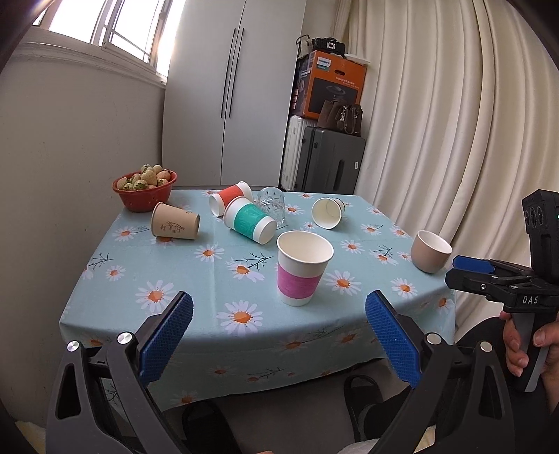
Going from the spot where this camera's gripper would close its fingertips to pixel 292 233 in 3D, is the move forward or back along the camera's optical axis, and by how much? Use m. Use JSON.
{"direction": "forward", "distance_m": 0.167}

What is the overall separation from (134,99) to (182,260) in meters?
1.09

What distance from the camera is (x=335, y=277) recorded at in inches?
14.58

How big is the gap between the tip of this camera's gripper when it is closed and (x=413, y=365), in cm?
8.9

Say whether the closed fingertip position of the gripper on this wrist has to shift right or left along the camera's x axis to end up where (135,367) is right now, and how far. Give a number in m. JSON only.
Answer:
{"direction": "left", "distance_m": 0.050}

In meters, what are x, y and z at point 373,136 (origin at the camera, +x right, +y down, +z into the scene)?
(0.620, -0.651, 1.245)

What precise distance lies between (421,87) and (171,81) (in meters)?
1.69

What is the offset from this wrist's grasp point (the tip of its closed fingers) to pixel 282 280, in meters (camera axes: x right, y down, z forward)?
(0.002, 0.028, 0.155)

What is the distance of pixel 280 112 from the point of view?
5.033 ft

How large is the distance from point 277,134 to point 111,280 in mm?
1644

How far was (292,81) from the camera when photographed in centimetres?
141.1

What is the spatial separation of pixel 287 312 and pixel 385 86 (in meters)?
1.47

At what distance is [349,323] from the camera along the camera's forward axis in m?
0.30

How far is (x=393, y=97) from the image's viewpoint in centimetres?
103.2

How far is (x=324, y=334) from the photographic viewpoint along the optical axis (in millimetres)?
291

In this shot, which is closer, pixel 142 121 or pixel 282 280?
pixel 282 280

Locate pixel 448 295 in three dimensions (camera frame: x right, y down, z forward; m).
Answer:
(0.414, 0.152, 0.398)

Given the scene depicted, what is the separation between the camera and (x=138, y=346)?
2.38 inches

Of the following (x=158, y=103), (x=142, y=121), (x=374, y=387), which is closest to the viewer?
(x=374, y=387)

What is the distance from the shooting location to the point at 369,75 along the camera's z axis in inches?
46.07

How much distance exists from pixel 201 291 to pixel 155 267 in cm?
10.2

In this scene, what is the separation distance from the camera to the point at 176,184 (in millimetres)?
1626

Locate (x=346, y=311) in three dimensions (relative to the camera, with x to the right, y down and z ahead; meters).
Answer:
(0.099, 0.117, 0.302)

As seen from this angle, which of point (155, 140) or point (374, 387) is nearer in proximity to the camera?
point (374, 387)

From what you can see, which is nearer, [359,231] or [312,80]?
[359,231]

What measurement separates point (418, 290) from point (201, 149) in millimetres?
1671

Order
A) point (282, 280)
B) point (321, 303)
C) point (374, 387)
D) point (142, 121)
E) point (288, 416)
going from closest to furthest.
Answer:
point (282, 280)
point (321, 303)
point (288, 416)
point (374, 387)
point (142, 121)
